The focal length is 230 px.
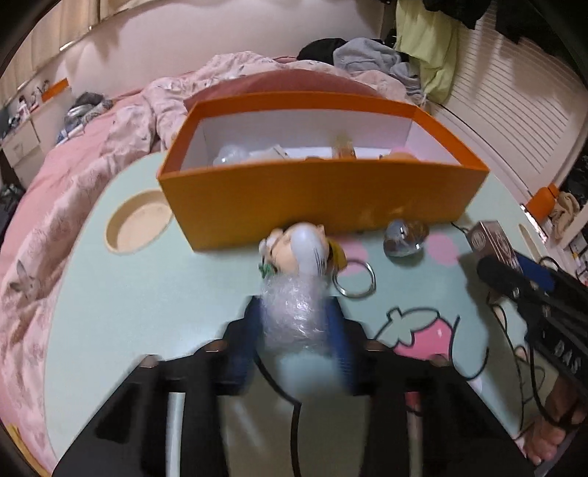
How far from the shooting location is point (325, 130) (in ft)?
0.695

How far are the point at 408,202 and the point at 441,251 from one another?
5.8 cm

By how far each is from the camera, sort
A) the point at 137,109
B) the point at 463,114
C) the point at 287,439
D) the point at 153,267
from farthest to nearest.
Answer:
1. the point at 463,114
2. the point at 137,109
3. the point at 153,267
4. the point at 287,439

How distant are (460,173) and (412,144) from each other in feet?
0.418

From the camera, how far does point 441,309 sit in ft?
0.419

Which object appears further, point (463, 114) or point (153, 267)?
point (463, 114)

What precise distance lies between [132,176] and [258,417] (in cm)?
26.7

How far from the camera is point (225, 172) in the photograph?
10.1 cm

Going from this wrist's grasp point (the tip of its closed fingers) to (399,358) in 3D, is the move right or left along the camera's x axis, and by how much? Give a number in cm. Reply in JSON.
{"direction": "right", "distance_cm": 3.9}

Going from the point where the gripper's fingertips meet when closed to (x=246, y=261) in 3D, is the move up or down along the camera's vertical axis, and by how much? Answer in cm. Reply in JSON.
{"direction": "up", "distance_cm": 2.5}

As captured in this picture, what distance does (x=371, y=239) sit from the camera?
0.161m

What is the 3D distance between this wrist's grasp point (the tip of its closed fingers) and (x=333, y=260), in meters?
0.040

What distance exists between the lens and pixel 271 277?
0.120 meters

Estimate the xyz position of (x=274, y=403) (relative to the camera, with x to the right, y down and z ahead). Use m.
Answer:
(-0.009, 0.081, 0.096)

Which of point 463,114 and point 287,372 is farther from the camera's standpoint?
point 463,114

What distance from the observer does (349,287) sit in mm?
138

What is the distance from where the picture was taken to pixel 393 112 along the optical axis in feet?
0.652

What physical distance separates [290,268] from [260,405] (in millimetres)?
76

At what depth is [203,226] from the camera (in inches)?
5.13

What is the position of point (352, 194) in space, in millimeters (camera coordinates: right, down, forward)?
(35, -30, 126)

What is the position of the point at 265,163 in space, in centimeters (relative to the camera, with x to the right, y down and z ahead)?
(-1.3, -3.9, 10.1)

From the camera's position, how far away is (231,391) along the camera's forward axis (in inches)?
2.45

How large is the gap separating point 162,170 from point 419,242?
165mm

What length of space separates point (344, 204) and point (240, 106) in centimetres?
13.9

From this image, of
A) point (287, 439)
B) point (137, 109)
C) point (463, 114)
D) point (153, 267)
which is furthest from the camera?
point (463, 114)

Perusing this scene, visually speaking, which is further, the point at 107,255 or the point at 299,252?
the point at 107,255

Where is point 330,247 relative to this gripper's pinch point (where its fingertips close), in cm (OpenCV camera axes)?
(2.3, -3.4, 0.5)
